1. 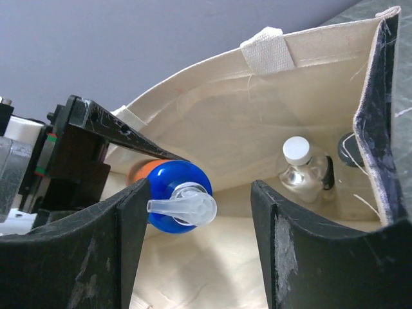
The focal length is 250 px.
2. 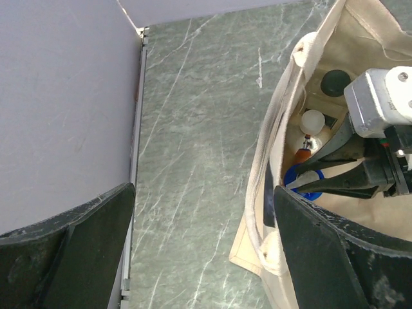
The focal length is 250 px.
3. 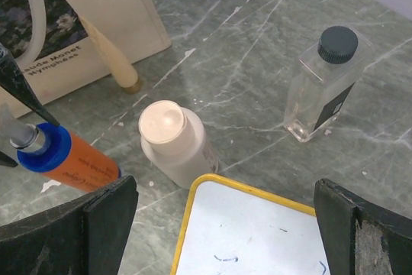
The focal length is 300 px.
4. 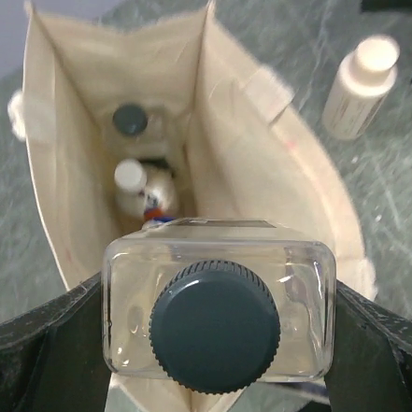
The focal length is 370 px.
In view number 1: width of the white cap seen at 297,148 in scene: 0.03 m
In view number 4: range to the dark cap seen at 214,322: 0.09 m
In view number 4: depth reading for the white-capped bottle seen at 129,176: 0.39 m
